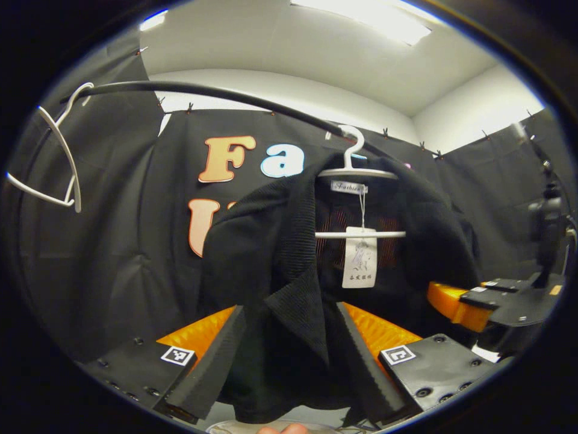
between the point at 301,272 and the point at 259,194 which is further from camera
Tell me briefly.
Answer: The point at 259,194 is further away.
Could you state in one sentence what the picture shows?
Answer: The picture shows a gripper with black and orange jaws positioned in front of a black garment hanging in an area enclosed by dark curtains.
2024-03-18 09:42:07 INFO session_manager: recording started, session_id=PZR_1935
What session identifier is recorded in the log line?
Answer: PZR_1935
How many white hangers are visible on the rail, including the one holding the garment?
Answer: Two hangers.
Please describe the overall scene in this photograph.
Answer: A black garment with a paper tag hangs from a white hanger on a dark curved rail, with another white hanger to the left. Dark curtains carrying large decorative letters form the backdrop beneath a white ceiling with a bright light. Black and orange gripper jaws extend into the view from below.
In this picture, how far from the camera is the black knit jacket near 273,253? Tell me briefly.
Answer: 0.232 metres, roughly.
